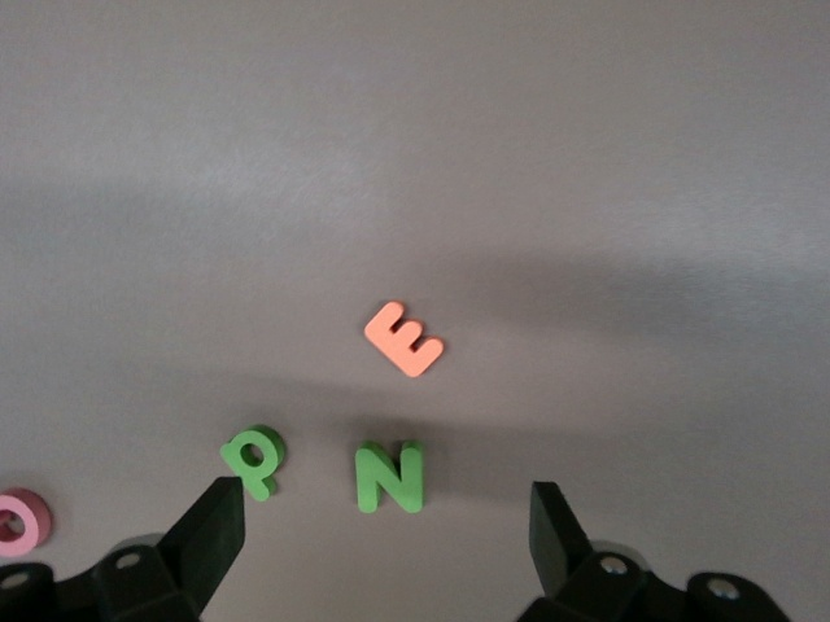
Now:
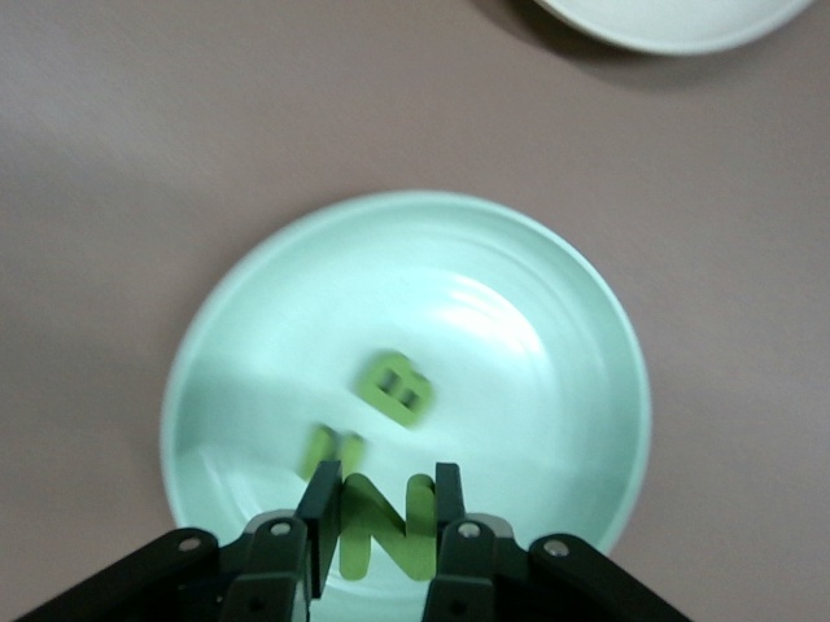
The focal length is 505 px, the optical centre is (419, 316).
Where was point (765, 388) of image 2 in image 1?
out of view
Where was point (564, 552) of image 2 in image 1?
on the gripper
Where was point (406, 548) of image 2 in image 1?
moved
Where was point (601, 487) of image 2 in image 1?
out of view
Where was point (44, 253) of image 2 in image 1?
[751, 482]
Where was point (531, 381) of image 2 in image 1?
out of view
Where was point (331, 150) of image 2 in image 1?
out of view
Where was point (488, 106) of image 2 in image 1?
out of view
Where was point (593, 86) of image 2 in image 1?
out of view
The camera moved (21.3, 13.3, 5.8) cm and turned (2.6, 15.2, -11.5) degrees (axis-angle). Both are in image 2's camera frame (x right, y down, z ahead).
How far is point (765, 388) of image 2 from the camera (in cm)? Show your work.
Same point in image 1: out of view, so can't triangulate
Depth ~ 26.1 cm
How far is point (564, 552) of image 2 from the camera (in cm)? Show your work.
Same point in image 1: it moves with the camera, so can't triangulate
Depth ~ 10.8 cm
